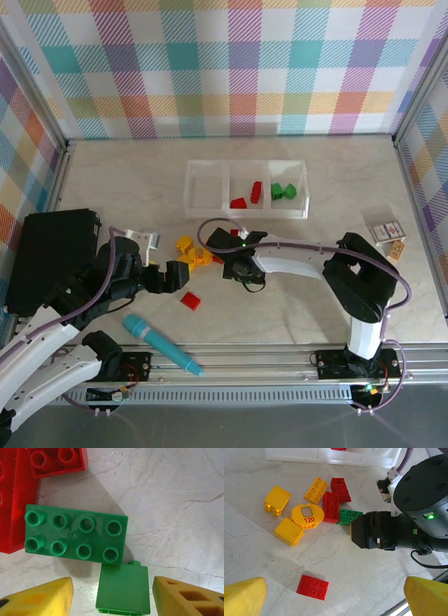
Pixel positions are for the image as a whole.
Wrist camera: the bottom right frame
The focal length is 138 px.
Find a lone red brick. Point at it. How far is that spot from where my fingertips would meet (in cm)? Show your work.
Where the fingertips would meet: pixel (335, 584), depth ~ 9.3 cm
Lone red brick: pixel (312, 587), depth ~ 23.7 cm
Ahead = object depth - fingertip depth = 23.7 - 9.3 = 14.4 cm
Right of the fingertips ~ -3.7 cm
Down from the fingertips ~ 5.9 cm
Distance = sqrt(ahead**2 + right**2 + down**2) = sqrt(14.4**2 + (-3.7)**2 + 5.9**2) = 16.0 cm
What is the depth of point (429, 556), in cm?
42.6
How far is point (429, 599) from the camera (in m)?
0.070
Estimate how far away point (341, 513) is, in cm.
30.1
